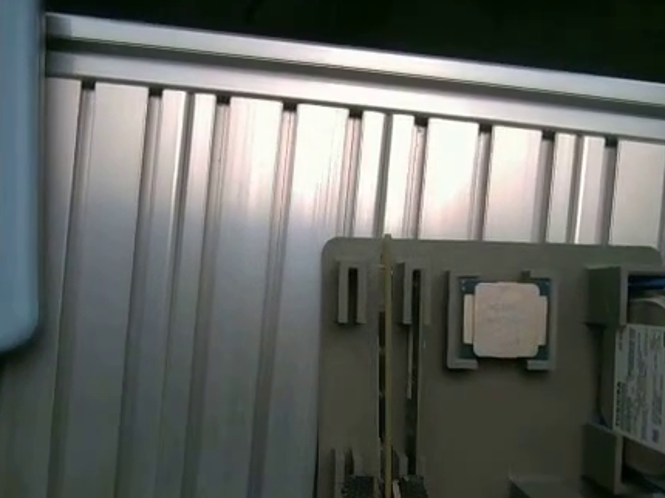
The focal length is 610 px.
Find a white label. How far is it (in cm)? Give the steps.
Pixel: (654, 356)
Opposite edges: (653, 448), (657, 327)
Apparent size = √((657 - 653)² + (448 - 327)²) = 121 px
Physical size ≈ 6.0 cm
Distance = focal length × physical size / apparent size = 610 × 6.0 / 121 = 30.2 cm
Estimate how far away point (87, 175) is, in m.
0.360
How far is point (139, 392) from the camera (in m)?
0.362
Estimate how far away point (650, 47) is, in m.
1.184
